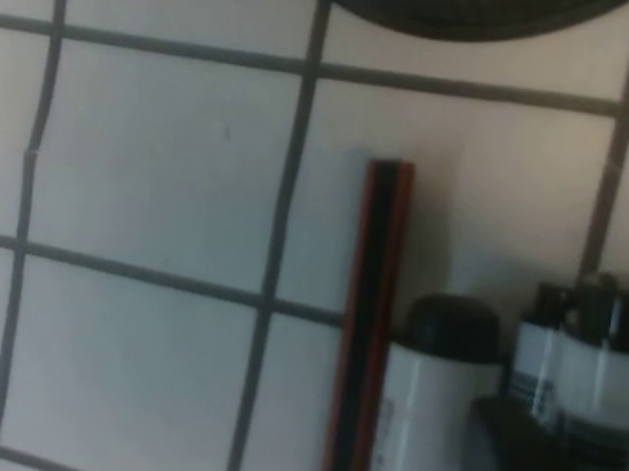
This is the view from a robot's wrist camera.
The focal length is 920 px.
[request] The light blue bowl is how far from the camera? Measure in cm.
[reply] Not in the image.
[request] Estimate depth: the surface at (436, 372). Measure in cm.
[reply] About 12.6 centimeters.
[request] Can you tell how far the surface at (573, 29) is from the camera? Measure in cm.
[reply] About 13.7 centimeters.
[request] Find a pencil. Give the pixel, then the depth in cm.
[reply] (371, 399), 14.3 centimeters
